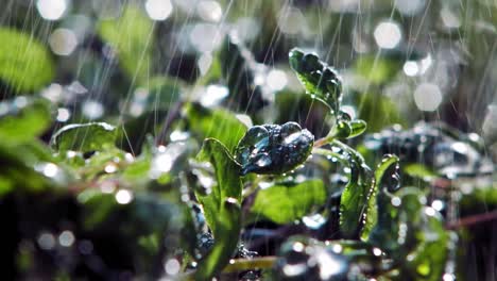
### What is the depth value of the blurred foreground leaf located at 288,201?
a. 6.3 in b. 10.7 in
b

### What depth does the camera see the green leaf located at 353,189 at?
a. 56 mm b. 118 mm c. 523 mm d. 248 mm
d

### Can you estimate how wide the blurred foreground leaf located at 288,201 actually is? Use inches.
0.3 in.

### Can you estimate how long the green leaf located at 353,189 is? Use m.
0.019 m.

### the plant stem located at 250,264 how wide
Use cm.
0.2 cm.

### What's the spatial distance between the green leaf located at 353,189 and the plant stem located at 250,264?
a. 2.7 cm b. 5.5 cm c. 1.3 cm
a

